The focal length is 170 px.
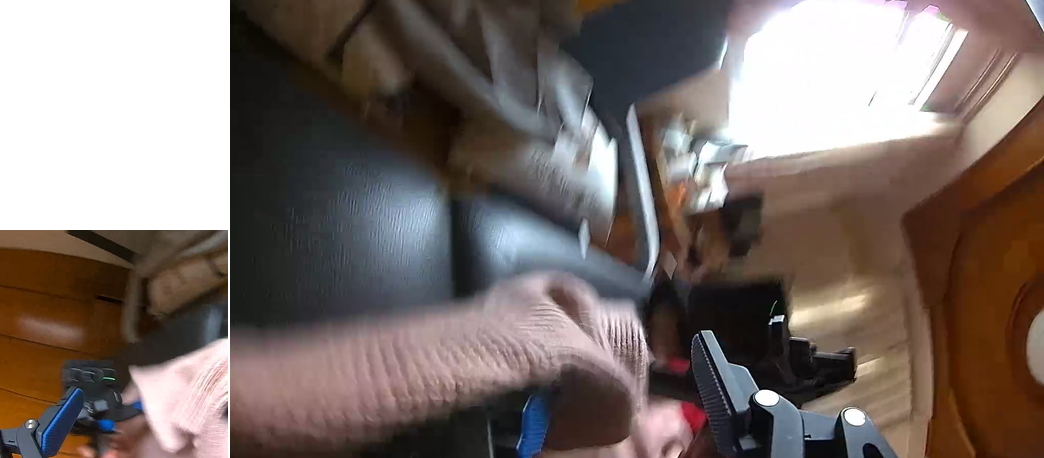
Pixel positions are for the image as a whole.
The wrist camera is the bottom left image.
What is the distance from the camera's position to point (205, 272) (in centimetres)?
36.8

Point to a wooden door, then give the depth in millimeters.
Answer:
(16, 315), 1141 millimeters

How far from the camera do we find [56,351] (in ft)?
3.88

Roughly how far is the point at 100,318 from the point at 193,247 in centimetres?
97.2

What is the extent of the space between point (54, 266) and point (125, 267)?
644mm

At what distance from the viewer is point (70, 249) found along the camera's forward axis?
1.23 m

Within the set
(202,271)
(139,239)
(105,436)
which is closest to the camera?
(105,436)

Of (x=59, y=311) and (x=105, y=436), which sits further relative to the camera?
(x=59, y=311)

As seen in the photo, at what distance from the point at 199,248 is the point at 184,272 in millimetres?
105

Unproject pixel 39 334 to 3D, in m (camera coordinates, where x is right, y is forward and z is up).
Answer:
(-0.555, 1.172, 0.065)

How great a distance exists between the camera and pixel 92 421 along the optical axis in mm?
238

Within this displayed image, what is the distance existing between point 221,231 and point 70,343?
3.706ft

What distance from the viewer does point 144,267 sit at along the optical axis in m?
0.69

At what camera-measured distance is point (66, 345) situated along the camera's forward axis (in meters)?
1.21

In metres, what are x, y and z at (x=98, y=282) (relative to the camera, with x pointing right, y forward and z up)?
(-0.144, 1.332, 0.503)

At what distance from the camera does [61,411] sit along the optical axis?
0.09 m

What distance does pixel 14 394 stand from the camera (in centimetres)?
105.5

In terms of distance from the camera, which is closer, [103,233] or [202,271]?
[202,271]
